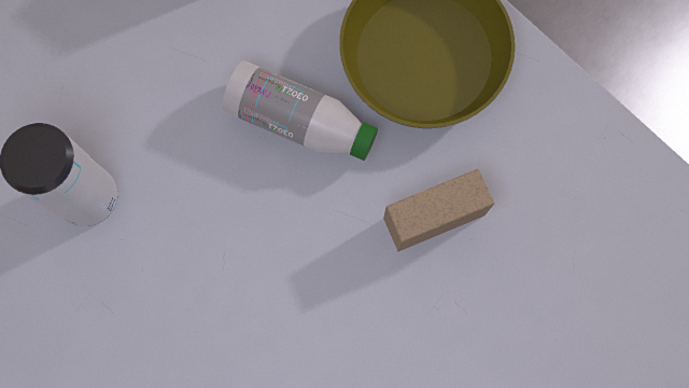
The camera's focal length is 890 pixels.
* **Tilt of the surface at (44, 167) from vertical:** 90°
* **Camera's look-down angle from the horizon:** 78°
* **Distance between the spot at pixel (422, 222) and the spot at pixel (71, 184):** 26.8 cm
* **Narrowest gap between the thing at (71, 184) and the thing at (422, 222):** 22.7 cm
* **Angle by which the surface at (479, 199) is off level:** 0°
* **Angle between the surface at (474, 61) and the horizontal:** 0°
